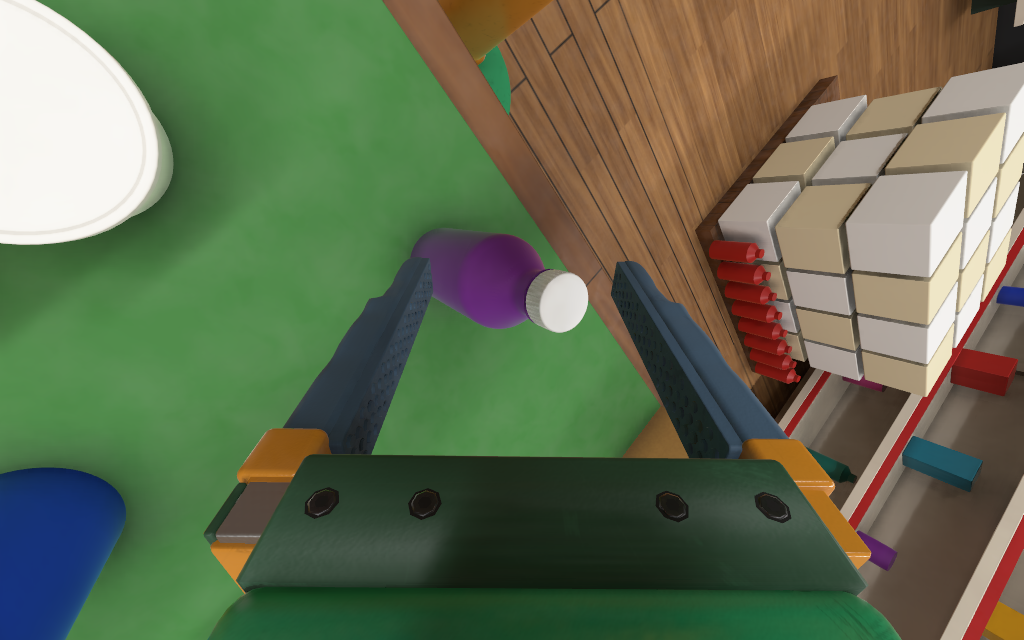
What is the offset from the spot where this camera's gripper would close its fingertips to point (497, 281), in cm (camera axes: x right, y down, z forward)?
(-1.5, -0.7, 9.0)

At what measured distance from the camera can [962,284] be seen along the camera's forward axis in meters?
1.521

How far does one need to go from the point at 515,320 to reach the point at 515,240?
60mm

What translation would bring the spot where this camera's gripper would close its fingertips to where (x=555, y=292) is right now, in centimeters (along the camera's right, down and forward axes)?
(2.1, 0.3, 5.6)

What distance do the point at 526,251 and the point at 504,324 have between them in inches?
2.25

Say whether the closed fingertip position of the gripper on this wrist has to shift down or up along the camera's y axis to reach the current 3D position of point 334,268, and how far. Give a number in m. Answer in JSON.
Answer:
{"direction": "up", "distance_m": 0.029}

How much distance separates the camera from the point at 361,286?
370 mm

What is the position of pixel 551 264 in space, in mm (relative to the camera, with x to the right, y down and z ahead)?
(51, -71, 478)

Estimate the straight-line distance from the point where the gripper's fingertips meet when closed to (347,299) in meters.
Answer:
0.260

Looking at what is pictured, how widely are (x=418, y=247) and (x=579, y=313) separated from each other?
204 mm

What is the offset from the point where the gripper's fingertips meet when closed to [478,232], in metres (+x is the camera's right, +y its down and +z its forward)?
(-0.033, -0.053, 0.143)

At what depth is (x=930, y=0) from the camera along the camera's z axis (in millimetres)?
2445

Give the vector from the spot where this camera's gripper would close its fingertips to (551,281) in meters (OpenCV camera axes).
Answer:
(0.018, -0.003, 0.052)

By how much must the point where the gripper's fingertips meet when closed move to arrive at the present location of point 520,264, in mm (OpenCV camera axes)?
(1, -19, 90)

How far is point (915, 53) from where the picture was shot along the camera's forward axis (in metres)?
2.520

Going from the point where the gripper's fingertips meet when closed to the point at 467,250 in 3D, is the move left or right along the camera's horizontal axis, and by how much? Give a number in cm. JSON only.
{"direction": "left", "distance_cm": 3.8}

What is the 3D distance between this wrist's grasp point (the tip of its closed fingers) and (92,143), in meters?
0.251

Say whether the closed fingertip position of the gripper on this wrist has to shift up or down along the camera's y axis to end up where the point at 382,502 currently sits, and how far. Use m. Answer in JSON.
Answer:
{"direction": "down", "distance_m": 0.047}

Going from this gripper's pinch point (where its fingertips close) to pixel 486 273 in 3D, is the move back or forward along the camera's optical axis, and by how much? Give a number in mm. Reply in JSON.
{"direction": "forward", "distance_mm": 95}

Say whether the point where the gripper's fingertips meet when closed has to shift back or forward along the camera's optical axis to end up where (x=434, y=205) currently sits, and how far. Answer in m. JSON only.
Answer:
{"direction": "forward", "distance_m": 0.219}
